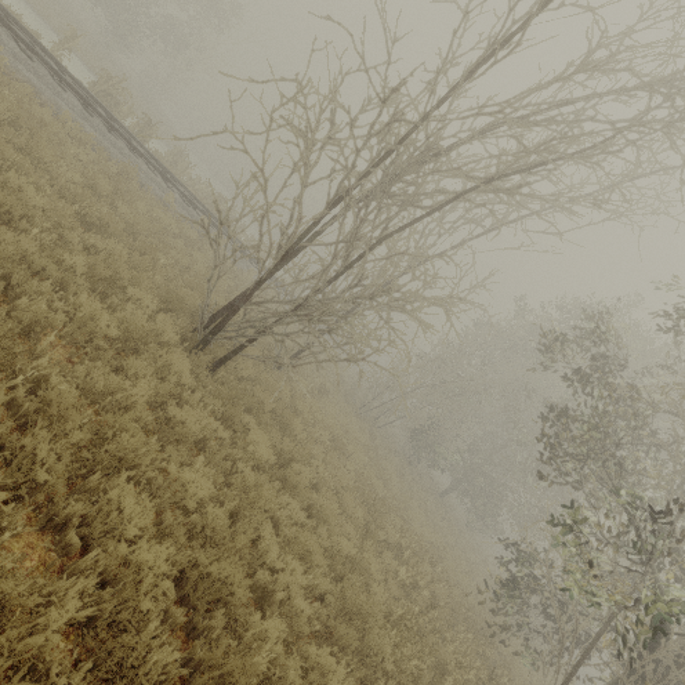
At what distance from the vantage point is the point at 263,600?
6000 mm

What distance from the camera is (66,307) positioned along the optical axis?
20.7ft

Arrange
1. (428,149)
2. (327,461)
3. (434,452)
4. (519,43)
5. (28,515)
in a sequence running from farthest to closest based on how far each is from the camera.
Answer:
(434,452) > (327,461) > (428,149) > (519,43) > (28,515)

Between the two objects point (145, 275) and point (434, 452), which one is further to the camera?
point (434, 452)

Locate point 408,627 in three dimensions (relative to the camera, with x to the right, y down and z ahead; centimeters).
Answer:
(121, 514, 798)

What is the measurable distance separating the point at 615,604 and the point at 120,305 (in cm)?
900

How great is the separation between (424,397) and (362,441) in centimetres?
608

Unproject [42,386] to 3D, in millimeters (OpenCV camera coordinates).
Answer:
(-3193, 463, 5079)

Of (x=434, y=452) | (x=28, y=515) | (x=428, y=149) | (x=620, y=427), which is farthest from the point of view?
(x=434, y=452)

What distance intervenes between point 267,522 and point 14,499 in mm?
3062

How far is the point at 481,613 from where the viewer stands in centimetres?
1565

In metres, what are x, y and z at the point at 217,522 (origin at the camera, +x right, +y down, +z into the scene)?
(-1.52, 2.23, 5.68)

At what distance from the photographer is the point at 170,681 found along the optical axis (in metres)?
4.19

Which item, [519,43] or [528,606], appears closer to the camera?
[519,43]

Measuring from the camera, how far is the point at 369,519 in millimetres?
11830

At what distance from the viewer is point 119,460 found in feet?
16.5

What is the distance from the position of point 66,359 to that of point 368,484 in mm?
9976

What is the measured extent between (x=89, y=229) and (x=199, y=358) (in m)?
3.80

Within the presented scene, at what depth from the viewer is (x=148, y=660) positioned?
3.77 m

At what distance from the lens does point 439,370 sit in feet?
77.4

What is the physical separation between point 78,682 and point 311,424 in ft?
33.1

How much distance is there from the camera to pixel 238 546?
205 inches

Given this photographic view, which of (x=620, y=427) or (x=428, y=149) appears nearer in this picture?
(x=428, y=149)
